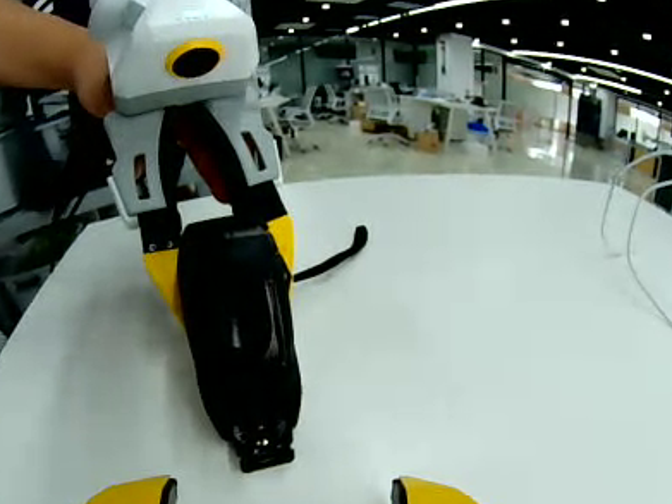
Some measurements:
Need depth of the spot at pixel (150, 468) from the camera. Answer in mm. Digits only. 125
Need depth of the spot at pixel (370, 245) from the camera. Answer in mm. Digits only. 327
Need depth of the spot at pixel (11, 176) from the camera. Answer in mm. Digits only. 800
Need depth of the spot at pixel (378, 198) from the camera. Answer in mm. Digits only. 442
